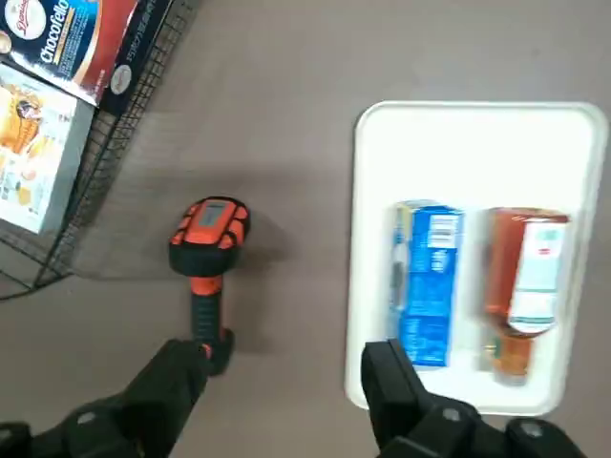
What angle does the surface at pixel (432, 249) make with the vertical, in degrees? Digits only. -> 90
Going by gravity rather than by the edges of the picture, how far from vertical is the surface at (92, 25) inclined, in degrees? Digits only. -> 89
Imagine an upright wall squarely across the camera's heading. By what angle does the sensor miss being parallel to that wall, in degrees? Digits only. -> 78
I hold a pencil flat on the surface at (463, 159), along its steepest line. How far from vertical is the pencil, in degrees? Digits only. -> 90
